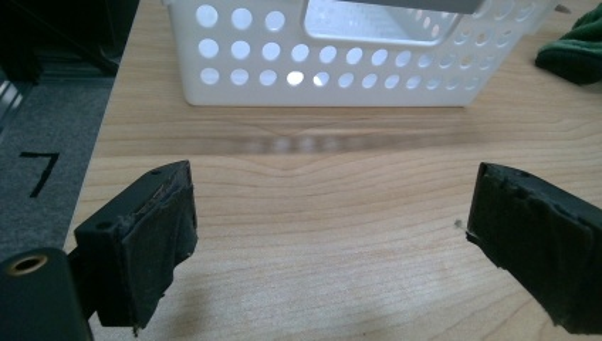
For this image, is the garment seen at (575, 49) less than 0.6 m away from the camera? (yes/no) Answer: yes
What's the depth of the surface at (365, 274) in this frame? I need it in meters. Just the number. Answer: 0.125
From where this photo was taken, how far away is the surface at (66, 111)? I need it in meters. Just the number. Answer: 0.974
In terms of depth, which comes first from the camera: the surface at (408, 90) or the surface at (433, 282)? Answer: surface at (433, 282)
